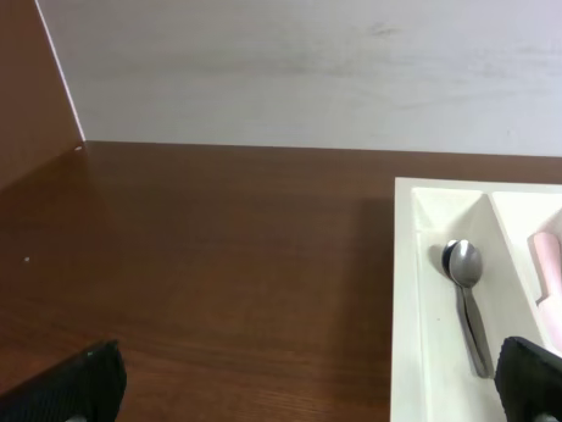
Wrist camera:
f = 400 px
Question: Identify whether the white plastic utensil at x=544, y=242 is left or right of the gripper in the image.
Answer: Right.

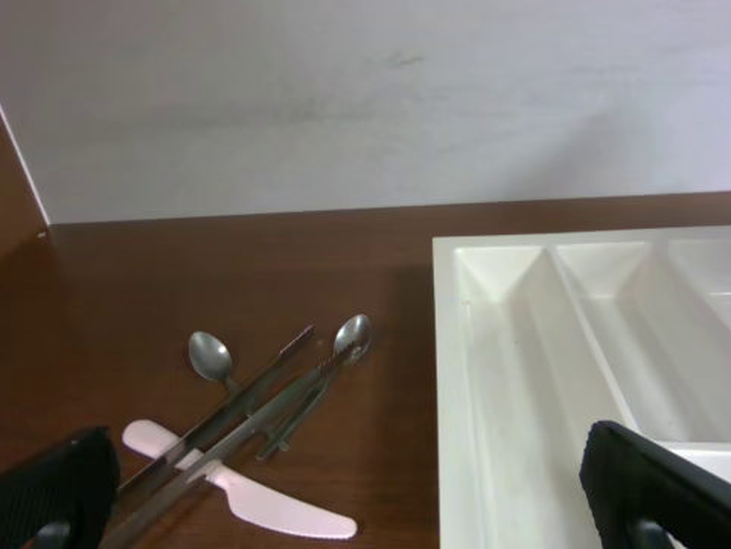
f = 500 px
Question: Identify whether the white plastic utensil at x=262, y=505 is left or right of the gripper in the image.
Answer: Left.

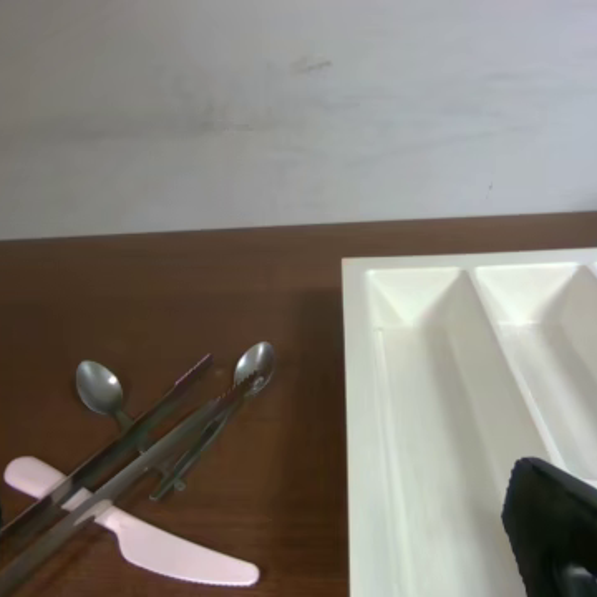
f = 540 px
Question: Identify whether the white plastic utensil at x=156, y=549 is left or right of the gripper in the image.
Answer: Left.

